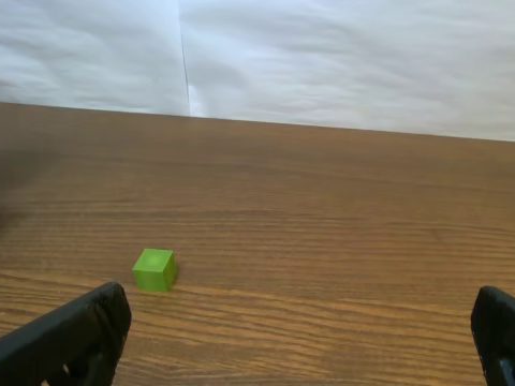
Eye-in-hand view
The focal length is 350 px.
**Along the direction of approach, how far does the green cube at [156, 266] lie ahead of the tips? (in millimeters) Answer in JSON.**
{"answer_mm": 164}

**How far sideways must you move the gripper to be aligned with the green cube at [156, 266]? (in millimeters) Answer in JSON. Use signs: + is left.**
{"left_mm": 127}

